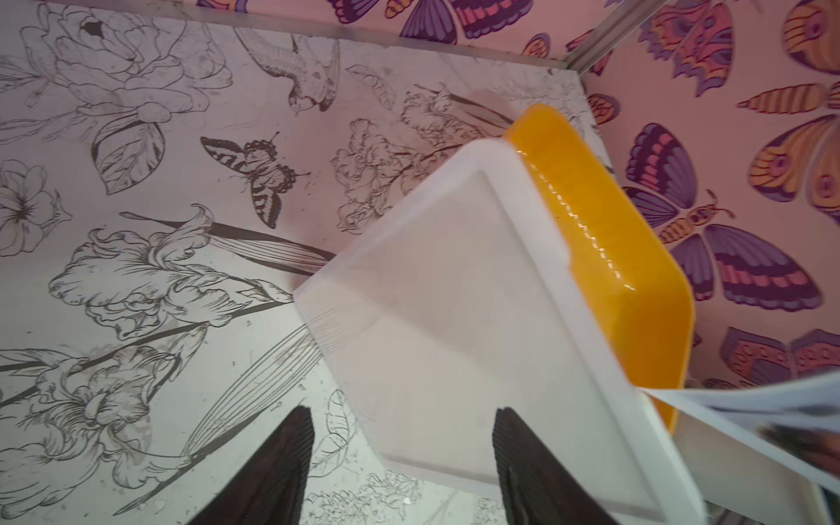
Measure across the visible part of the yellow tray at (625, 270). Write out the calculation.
True span ≈ 36.1 cm
Edges: (534, 105), (684, 377)
Span in the image = √((684 - 534)² + (377 - 105)²) = 311 px
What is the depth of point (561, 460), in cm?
13.7
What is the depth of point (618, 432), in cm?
11.5
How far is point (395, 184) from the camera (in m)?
0.34
